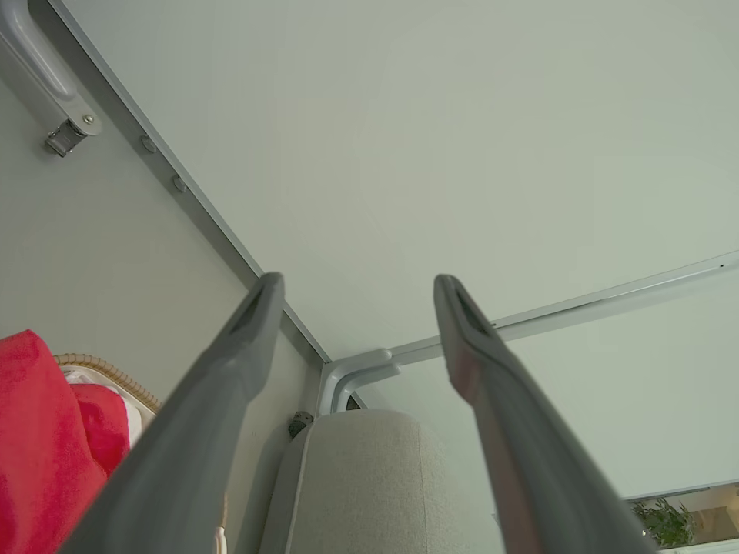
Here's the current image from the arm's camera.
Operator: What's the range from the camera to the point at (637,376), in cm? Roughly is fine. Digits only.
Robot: 98
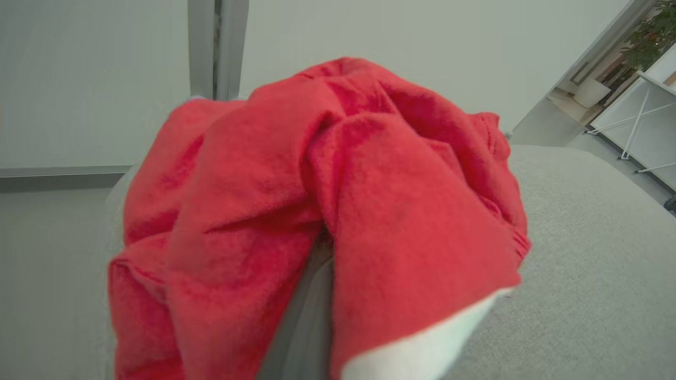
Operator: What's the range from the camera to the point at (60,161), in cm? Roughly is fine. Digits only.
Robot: 42
